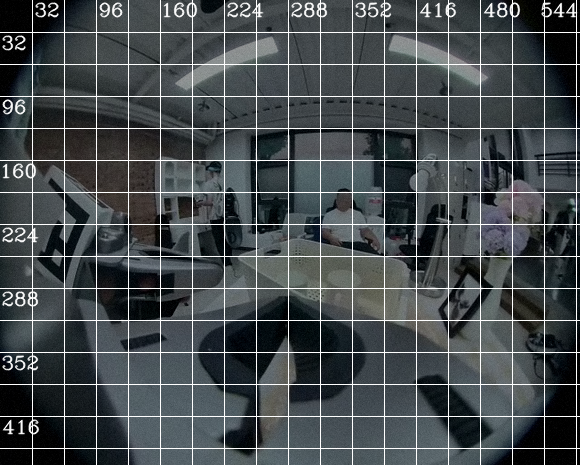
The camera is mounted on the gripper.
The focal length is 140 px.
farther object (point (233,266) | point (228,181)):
point (228,181)
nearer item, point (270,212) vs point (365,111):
point (365,111)
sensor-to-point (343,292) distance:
28 cm
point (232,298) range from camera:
37 cm
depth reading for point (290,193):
278 cm
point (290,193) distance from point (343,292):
266 cm
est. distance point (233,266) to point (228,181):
178 cm
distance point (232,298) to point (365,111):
307 cm
